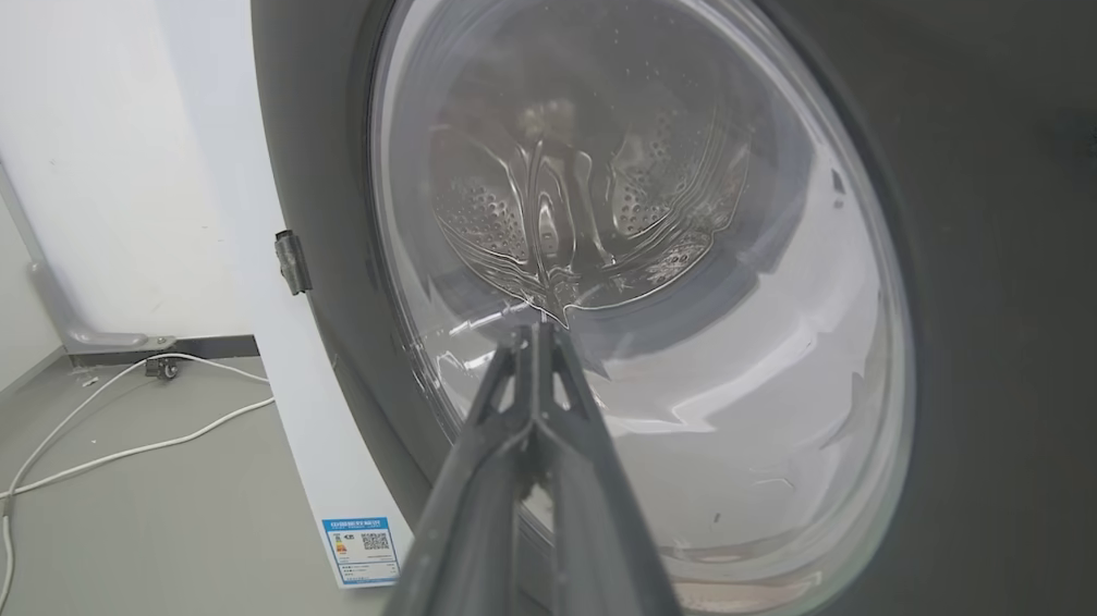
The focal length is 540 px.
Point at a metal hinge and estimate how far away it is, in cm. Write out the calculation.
Location: (290, 245)
Edges: (284, 231), (299, 292)
Apparent size = √((299 − 284)² + (292 − 231)²) = 63 px
Actual size ≈ 4.6 cm
Distance from the camera = focal length × actual size ÷ apparent size = 540 × 4.6 ÷ 63 = 39.4 cm
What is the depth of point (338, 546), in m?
0.579
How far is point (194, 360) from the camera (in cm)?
112.2
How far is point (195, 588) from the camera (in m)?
0.659
